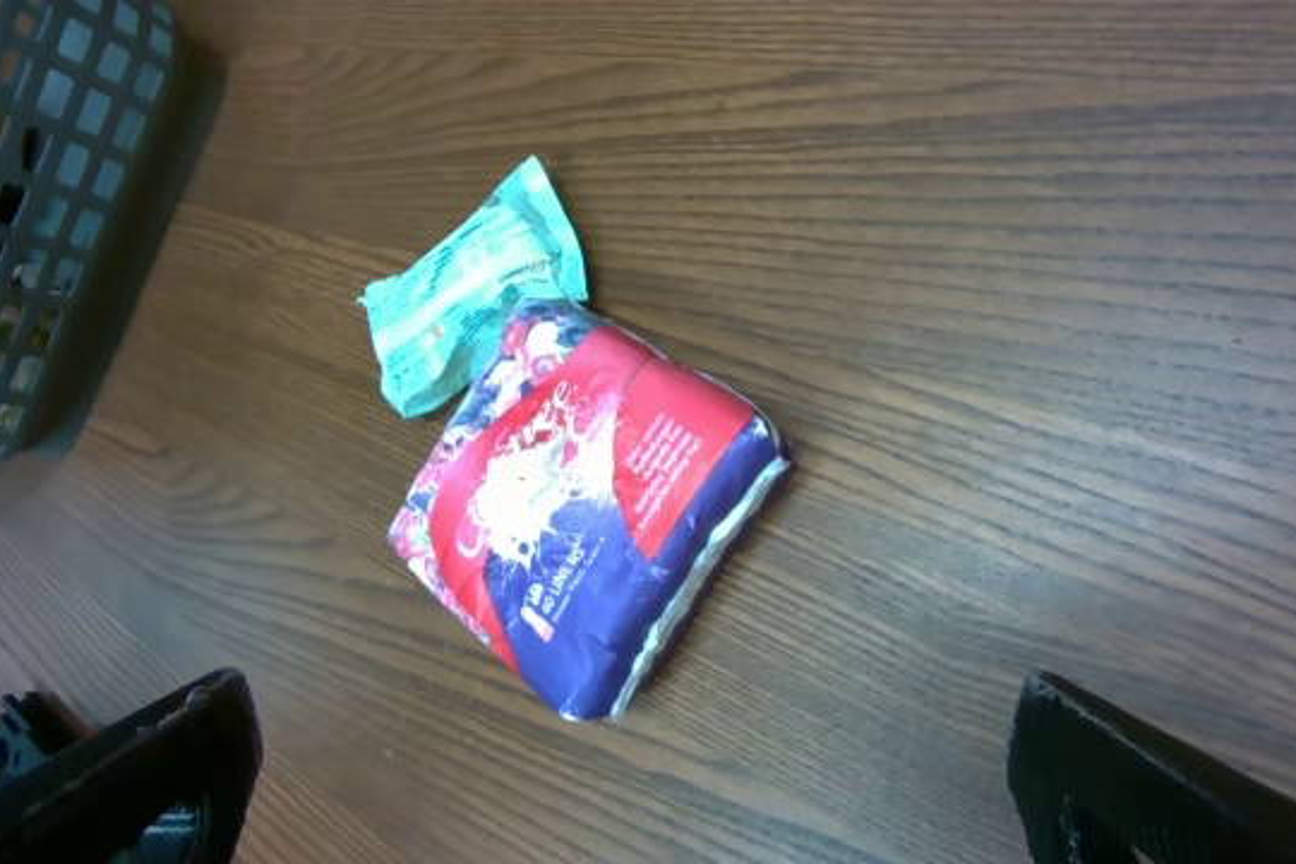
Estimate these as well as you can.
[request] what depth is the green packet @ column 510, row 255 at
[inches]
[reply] 14.1 inches
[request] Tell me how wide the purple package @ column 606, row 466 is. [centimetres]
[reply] 12.3 centimetres
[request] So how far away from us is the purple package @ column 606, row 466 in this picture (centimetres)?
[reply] 28.4 centimetres
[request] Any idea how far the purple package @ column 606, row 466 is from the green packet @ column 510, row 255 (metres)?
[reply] 0.128 metres
